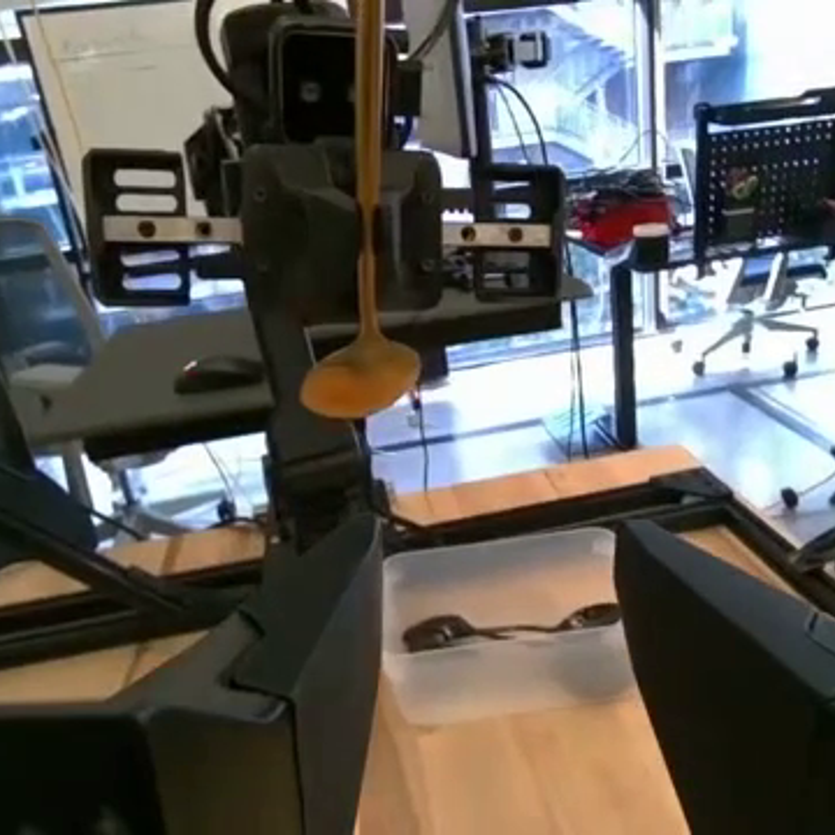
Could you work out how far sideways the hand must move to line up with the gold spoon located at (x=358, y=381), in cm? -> left 4.1cm
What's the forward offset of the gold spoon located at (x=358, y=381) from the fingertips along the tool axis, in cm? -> around 14.7cm
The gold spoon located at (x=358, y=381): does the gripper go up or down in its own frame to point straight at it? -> down
